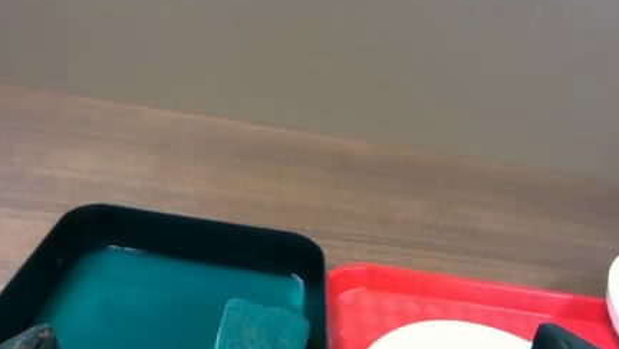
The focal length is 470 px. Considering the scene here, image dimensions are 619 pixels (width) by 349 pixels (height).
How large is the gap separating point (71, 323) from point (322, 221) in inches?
9.10

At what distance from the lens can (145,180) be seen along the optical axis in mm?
450

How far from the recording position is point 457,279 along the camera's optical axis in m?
0.379

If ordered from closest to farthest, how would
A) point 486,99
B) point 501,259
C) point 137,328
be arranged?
point 137,328
point 501,259
point 486,99

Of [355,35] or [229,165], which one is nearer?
[229,165]

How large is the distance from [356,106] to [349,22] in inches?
4.21

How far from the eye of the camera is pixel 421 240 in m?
0.447

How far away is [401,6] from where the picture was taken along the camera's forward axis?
549mm

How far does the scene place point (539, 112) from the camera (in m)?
0.619

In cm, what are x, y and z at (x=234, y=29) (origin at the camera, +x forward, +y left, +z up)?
(55.5, 8.9, 17.2)

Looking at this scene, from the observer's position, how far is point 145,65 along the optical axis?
0.572 metres

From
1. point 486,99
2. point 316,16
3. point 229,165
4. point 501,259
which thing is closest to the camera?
point 501,259

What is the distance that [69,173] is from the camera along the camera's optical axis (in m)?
0.439

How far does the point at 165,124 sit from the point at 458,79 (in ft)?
1.210

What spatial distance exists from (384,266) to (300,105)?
290 millimetres

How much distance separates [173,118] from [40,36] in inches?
7.12

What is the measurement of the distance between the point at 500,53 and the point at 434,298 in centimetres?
35.0

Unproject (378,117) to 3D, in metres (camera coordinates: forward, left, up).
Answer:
(0.615, -0.090, 0.075)

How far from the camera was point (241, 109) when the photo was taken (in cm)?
60.3

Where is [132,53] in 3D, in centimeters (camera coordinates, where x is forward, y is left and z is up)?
(56.4, 21.5, 14.7)

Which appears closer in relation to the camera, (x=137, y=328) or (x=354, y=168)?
(x=137, y=328)

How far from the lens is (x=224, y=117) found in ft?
1.994

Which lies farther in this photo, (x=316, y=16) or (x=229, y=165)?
(x=316, y=16)
